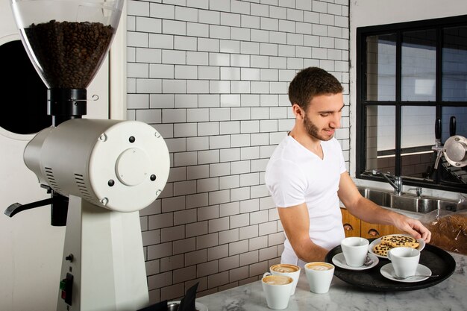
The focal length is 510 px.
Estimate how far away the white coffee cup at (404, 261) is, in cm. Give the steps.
Endpoints: (387, 256), (420, 256)
Actual span ~ 11.9 cm
Span in the image = 420 - 387 = 33 px
Distance = focal length * actual span / span in the image = 510 * 11.9 / 33 = 183.9 cm
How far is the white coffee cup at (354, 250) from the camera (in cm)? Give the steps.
Endpoints: (354, 236), (354, 267)
Actual span ~ 11.8 cm
Span in the image = 267 - 236 = 31 px
Distance = focal length * actual span / span in the image = 510 * 11.8 / 31 = 194.1 cm
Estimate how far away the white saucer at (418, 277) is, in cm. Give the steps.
Endpoints: (379, 272), (431, 273)
Actual span ~ 19.6 cm
Span in the image = sqrt((431 - 379)**2 + (273 - 272)**2) = 52 px
Distance = focal length * actual span / span in the image = 510 * 19.6 / 52 = 192.2 cm
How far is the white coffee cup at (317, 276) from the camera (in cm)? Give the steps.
Endpoints: (319, 261), (319, 294)
Actual span ~ 11.7 cm
Span in the image = 294 - 261 = 33 px
Distance = focal length * actual span / span in the image = 510 * 11.7 / 33 = 180.8 cm
